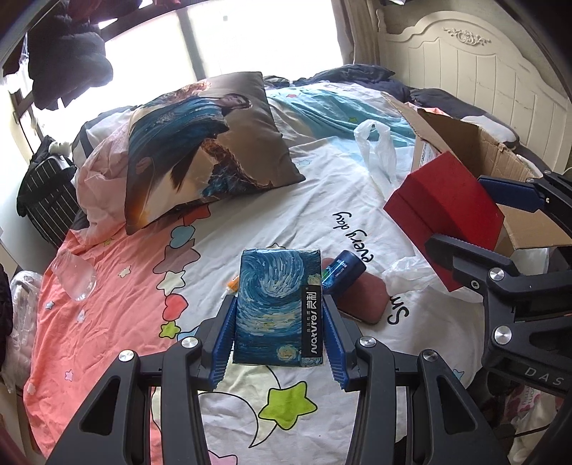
Along the camera's viewing axis, the starry tissue pack is 4 in out.
In this image, the depth of the red box is roughly 3 in.
A straight line from the red box at (439,199) to the printed pillow at (207,141) would be 15 in long.
